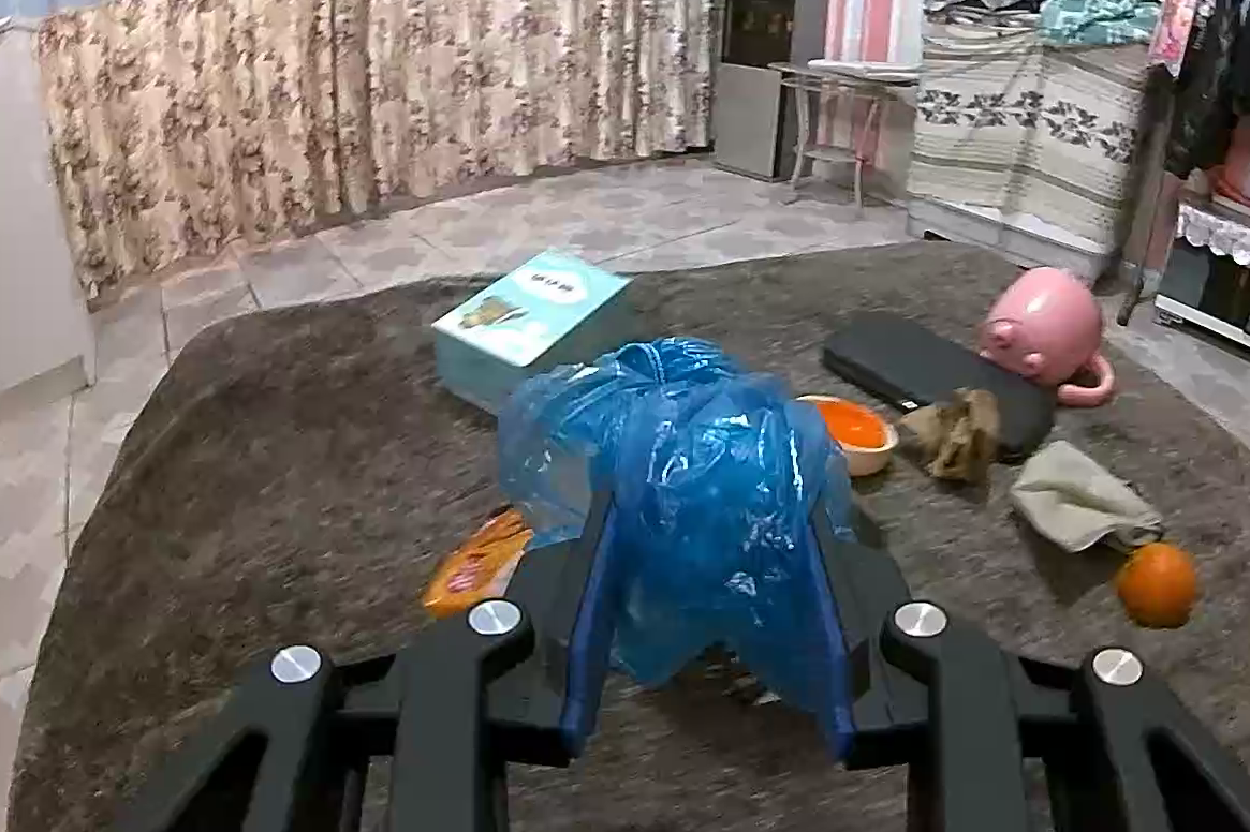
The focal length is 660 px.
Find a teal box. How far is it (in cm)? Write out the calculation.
Location: (553, 311)
Edges: (439, 374), (621, 278)
Size in pixels = √((621 − 439)² + (374 − 278)²) = 206 px
Physical size ≈ 12.9 cm
Distance = focal length × physical size / size in pixels = 660 × 12.9 / 206 = 41.3 cm
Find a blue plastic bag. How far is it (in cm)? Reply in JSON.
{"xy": [714, 465], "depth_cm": 11.1}
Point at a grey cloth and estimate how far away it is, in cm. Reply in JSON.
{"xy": [1077, 504], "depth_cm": 29.5}
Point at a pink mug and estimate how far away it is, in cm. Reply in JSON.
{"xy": [1041, 330], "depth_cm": 40.0}
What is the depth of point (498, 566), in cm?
21.8
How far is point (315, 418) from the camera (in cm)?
34.0
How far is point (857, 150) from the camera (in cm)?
266.3
